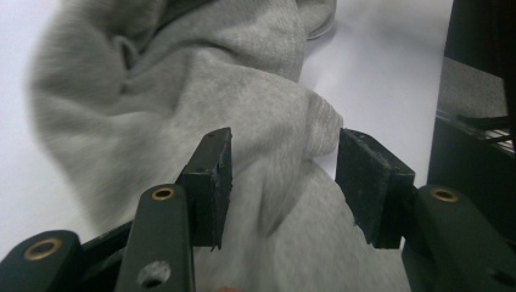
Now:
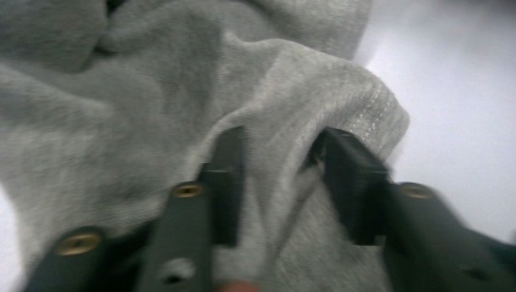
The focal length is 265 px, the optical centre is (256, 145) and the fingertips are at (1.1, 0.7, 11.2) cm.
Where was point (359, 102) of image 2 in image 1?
[313, 115]
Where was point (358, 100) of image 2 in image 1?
[312, 113]
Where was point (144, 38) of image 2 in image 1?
[155, 76]
